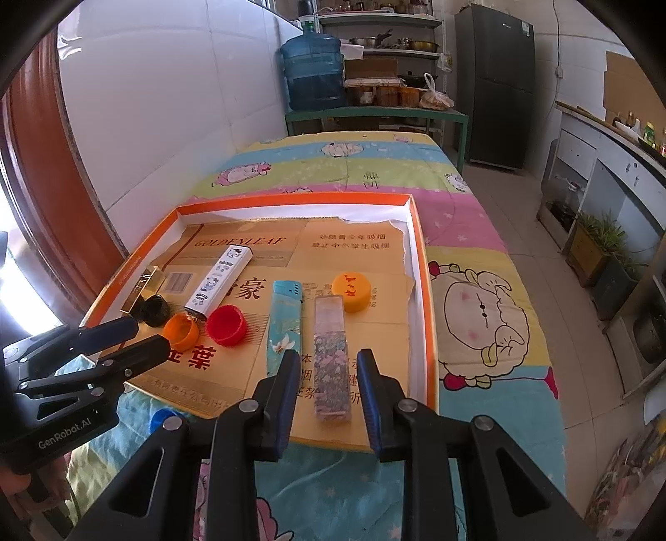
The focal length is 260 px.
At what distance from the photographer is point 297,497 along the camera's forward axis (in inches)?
4.14

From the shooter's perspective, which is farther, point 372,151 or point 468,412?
point 372,151

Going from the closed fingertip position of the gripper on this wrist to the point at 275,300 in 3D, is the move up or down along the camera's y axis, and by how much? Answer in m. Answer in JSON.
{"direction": "up", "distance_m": 0.029}

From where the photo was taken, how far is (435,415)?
7.1 cm

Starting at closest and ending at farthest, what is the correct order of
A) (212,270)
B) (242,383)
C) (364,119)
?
(242,383)
(212,270)
(364,119)

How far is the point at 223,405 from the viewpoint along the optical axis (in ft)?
0.477

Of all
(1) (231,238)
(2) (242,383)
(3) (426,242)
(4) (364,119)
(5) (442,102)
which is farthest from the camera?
(4) (364,119)

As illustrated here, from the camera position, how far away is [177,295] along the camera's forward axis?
21.3cm

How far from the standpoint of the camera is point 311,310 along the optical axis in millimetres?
188

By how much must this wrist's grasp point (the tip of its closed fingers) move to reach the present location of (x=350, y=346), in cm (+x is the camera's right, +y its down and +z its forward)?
(1.2, 0.1, 3.8)

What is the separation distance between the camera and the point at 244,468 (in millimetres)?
51

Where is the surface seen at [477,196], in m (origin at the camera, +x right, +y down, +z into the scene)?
(0.906, -0.585, 1.322)

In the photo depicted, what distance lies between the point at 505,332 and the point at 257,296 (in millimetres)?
199

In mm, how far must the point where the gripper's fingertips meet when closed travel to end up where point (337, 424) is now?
41

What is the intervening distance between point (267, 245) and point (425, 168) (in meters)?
0.298

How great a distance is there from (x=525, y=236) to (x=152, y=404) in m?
1.525

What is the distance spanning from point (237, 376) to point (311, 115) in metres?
1.127

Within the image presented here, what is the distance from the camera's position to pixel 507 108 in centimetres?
124.6

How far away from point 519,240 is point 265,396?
4.562 ft

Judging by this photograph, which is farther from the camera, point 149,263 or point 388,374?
point 149,263

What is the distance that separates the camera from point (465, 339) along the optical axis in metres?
0.163

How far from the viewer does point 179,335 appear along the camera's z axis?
181 millimetres

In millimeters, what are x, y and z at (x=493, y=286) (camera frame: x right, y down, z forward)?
(143, -4, 192)

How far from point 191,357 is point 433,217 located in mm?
281

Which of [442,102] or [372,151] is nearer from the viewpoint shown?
[372,151]

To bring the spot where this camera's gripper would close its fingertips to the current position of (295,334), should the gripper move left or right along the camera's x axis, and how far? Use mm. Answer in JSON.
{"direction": "left", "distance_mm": 24}

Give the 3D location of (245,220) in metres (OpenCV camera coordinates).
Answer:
(-0.103, -0.085, 0.290)
